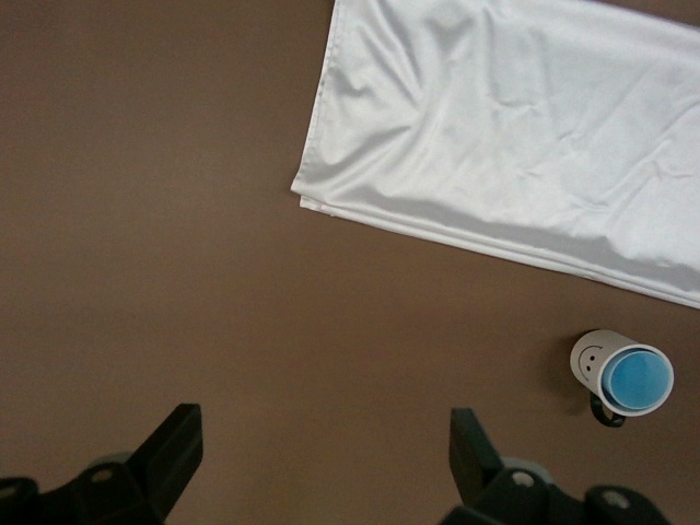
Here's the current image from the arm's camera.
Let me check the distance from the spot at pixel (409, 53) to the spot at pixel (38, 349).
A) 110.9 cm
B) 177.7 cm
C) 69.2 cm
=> C
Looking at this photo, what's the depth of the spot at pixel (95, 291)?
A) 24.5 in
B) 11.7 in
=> A
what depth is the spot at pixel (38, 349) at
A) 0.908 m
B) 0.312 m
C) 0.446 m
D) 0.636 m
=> D
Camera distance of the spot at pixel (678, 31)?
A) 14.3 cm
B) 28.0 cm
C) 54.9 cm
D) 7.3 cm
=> C
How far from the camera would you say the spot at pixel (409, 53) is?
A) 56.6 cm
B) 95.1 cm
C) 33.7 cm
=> A
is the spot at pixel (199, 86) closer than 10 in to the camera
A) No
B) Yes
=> A
